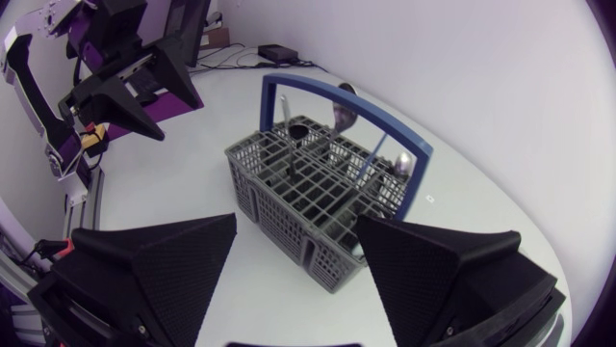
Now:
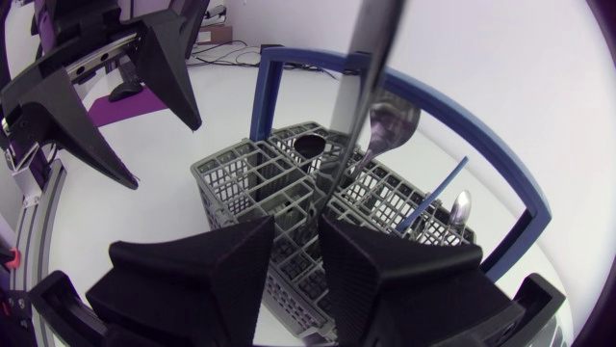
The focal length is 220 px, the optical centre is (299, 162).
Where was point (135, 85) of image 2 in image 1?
[150, 95]
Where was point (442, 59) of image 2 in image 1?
[417, 48]
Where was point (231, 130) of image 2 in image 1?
[242, 126]
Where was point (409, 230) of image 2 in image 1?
[365, 180]
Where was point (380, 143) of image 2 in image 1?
[339, 126]
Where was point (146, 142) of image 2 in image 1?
[174, 141]
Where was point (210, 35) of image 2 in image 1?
[208, 38]
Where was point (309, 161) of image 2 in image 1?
[299, 141]
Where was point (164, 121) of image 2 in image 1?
[185, 124]
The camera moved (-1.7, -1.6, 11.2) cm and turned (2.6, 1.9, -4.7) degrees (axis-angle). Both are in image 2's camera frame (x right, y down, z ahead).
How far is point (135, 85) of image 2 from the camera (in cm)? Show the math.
Match in image 1: (150, 95)
Lens distortion: too large to triangulate
Depth by eye ≈ 52.3 cm
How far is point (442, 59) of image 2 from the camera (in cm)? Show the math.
Match in image 1: (417, 48)
Lens distortion: too large to triangulate
Depth by eye ≈ 45.8 cm
